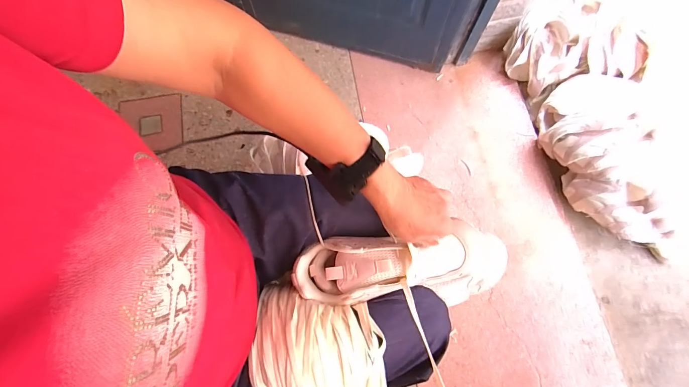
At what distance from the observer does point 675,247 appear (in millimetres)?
913

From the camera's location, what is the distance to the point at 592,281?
2.907ft

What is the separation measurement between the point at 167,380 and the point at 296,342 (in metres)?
0.209

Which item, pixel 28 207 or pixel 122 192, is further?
pixel 122 192

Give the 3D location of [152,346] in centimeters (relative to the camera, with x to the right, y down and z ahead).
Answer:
(-10.3, 8.2, 17.6)

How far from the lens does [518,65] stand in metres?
0.984

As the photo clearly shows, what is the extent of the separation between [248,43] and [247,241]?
269 millimetres

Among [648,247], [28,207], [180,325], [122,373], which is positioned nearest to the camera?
[28,207]

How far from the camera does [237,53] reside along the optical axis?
23.8 cm

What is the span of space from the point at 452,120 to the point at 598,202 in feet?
1.425

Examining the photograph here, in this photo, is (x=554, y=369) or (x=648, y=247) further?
(x=648, y=247)

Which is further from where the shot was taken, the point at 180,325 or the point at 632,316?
the point at 632,316

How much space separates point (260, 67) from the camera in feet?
0.815

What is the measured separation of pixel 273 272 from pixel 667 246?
1.096m

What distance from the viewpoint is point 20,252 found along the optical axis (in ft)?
0.441

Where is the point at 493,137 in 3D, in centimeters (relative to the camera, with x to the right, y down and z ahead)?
(42.9, -16.1, 94.7)

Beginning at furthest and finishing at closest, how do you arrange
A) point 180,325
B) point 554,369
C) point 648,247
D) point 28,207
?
point 648,247, point 554,369, point 180,325, point 28,207

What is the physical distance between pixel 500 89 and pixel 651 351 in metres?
0.805

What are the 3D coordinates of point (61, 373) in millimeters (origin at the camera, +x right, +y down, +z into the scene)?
(-117, 74, 136)

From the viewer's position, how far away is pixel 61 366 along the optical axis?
13.6 centimetres

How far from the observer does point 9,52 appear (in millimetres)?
145

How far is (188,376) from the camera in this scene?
0.774ft

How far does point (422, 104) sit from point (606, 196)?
1.786 ft
